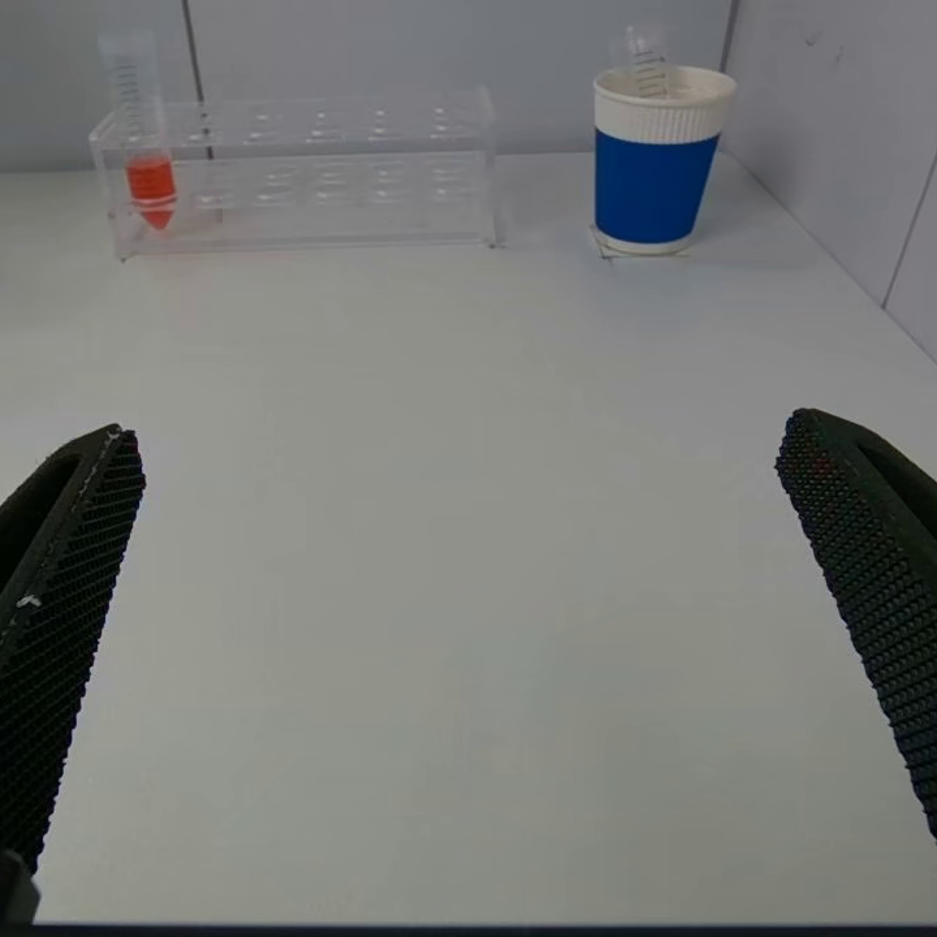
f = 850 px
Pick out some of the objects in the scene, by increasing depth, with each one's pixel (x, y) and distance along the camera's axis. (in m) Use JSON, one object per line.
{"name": "blue paper cup", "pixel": [653, 156], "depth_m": 0.461}
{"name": "clear test tube rack", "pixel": [411, 168], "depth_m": 0.572}
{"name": "plastic test tube", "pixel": [129, 59], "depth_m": 0.622}
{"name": "plastic test tube", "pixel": [640, 52], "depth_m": 0.628}

